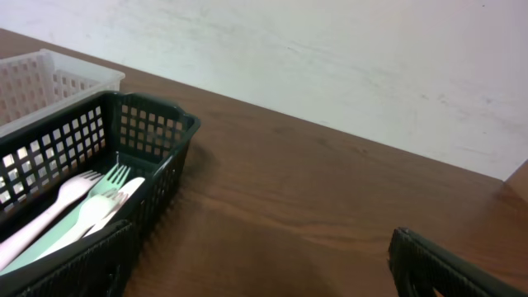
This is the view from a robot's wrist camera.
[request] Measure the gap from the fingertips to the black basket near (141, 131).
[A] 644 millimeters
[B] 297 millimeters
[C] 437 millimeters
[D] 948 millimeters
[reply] B
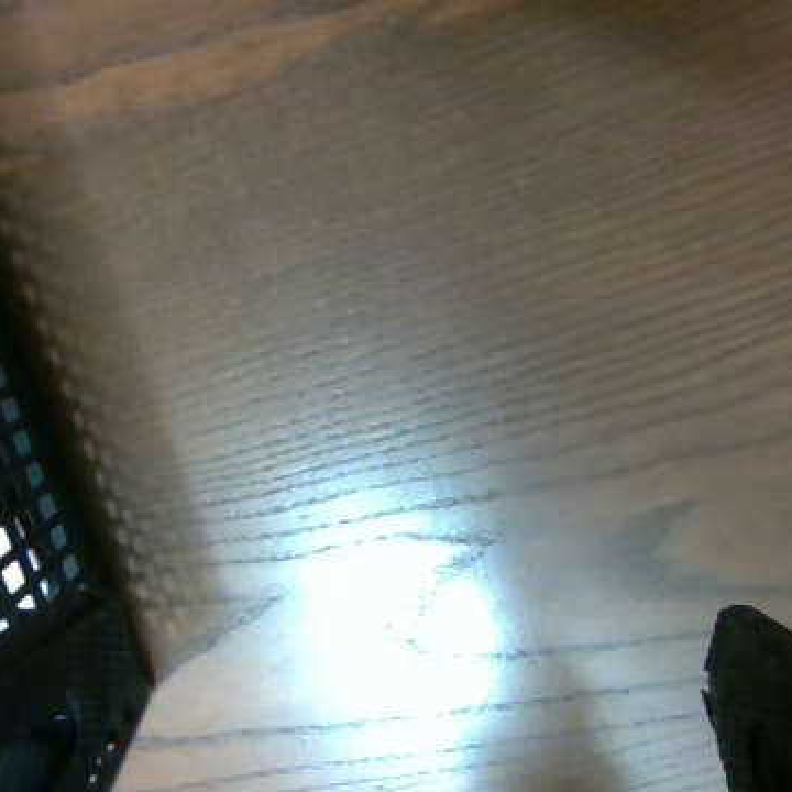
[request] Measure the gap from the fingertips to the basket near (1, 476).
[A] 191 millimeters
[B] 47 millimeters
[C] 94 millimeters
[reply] A
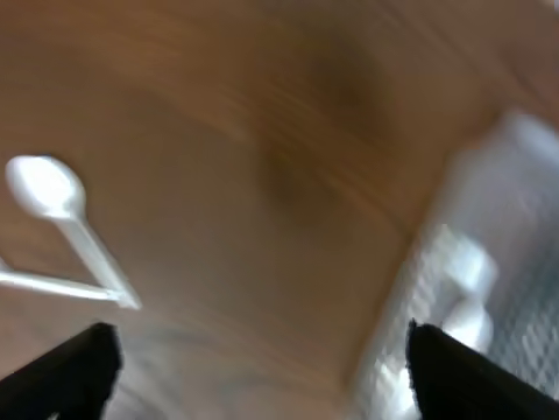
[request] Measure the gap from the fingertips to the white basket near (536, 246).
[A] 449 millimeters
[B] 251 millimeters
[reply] A
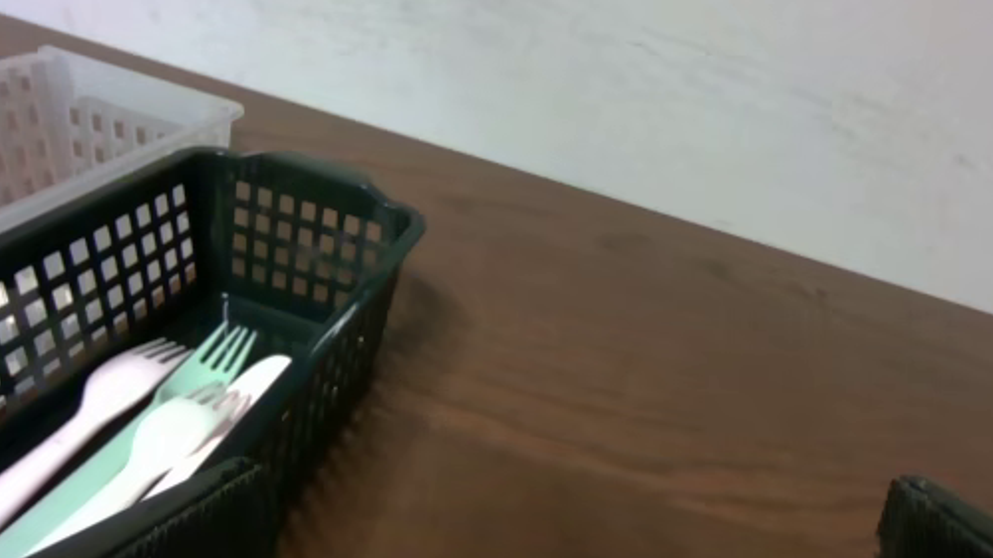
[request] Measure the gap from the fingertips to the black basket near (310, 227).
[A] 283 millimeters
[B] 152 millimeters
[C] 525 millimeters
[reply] A
